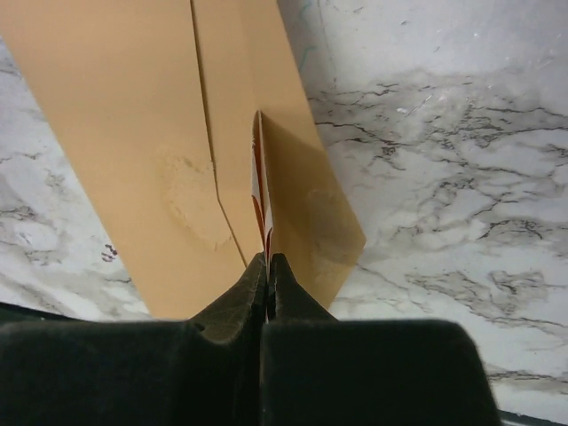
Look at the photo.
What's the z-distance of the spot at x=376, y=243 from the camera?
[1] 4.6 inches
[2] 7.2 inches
2
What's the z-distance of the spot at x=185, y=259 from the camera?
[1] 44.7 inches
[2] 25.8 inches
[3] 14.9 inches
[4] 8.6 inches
4
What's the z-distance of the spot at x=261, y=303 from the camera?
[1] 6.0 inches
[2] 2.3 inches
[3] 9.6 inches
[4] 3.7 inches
4
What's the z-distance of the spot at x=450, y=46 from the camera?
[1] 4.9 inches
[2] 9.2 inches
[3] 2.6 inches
1
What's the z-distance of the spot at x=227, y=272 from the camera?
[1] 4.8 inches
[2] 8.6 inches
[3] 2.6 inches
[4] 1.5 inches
2
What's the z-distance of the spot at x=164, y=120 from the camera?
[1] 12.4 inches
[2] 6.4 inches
2
